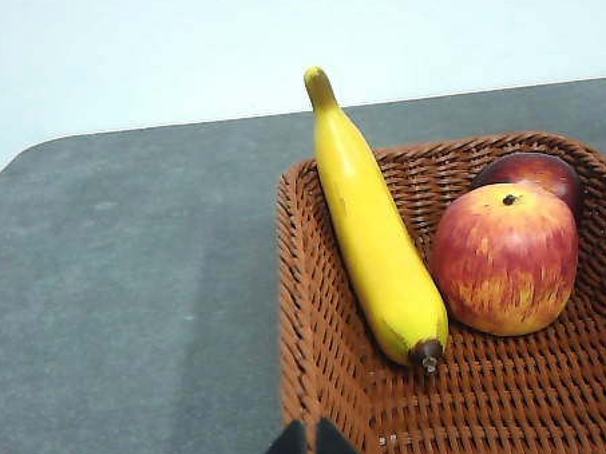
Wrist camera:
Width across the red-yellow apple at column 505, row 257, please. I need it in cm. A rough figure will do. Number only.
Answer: 7
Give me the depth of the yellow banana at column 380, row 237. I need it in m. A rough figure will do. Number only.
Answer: 0.32
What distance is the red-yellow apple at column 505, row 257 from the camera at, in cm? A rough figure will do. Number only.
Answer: 28
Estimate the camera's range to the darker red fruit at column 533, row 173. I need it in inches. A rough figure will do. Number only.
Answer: 13
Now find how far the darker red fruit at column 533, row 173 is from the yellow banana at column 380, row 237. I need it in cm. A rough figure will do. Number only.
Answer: 9
